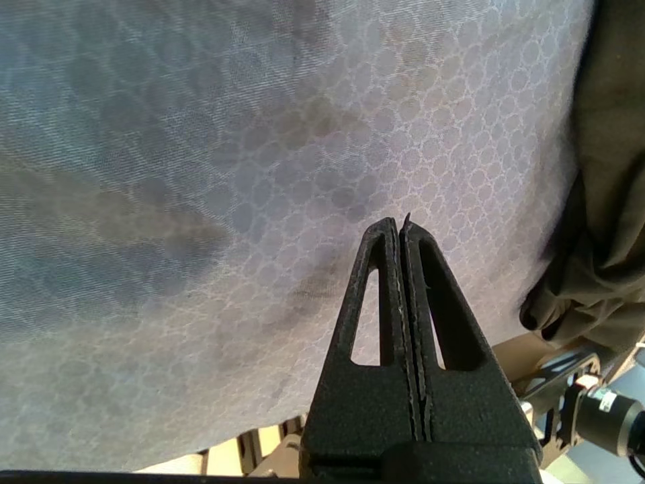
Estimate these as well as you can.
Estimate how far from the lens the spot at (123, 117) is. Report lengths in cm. 8.3 cm
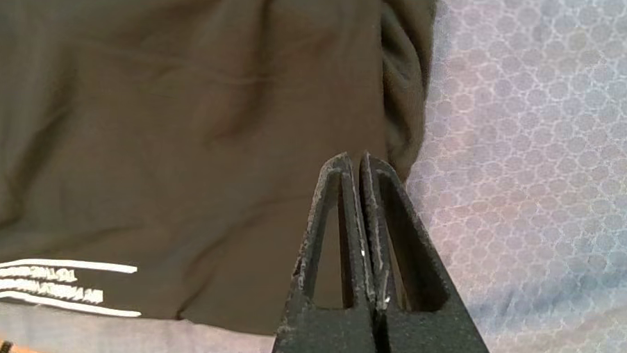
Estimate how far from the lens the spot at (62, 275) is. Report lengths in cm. 27.1 cm
